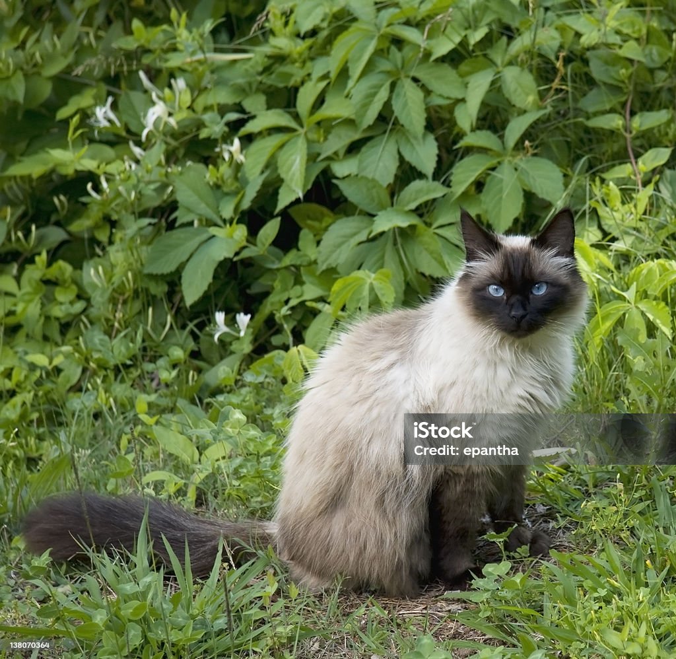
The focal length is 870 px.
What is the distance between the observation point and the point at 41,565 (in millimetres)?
2865

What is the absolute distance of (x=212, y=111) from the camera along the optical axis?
4.84m

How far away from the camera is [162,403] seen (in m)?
4.46

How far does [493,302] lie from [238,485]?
1.33m

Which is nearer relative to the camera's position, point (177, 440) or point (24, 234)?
point (177, 440)

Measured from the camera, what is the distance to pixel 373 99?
168 inches

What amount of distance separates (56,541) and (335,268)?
6.90 ft

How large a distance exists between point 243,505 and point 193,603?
914mm

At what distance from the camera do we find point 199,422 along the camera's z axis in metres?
4.04

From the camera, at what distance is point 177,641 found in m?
2.43

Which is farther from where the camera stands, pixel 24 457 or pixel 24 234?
pixel 24 234

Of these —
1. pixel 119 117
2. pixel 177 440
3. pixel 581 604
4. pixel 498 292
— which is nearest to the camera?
pixel 581 604

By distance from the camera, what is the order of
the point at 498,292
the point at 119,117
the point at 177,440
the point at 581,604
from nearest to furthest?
the point at 581,604 < the point at 498,292 < the point at 177,440 < the point at 119,117

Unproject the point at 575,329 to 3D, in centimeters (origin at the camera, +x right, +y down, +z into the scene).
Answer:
(83, 0, 304)

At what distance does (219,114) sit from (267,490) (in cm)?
232

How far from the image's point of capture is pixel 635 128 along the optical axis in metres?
4.29

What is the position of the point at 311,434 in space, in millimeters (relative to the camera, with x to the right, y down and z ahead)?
(-92, 362, 3002)

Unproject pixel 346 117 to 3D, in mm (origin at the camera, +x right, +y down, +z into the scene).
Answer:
(45, -1075, 4418)

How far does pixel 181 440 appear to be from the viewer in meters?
3.75

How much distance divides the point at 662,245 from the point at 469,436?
6.09ft

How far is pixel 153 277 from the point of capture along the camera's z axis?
479cm

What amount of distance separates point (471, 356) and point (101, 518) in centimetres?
139

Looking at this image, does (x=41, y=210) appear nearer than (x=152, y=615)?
No
